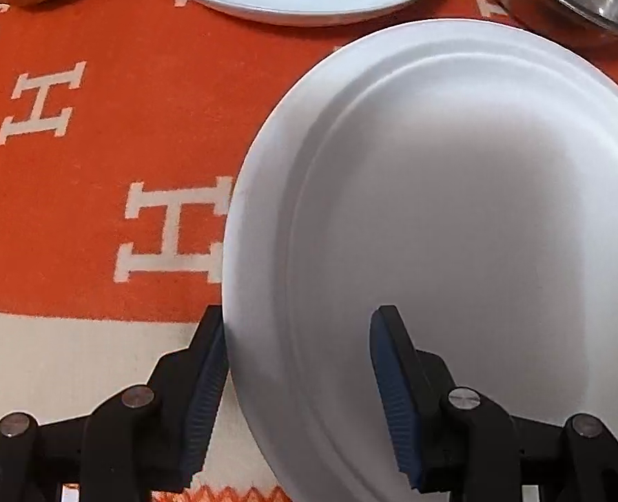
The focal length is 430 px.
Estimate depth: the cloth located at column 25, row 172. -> 16.8 centimeters
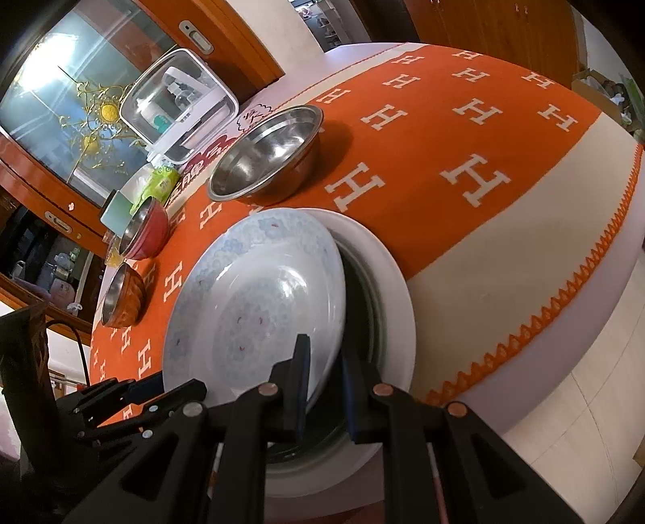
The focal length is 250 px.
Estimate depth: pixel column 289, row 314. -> 16.4 centimeters
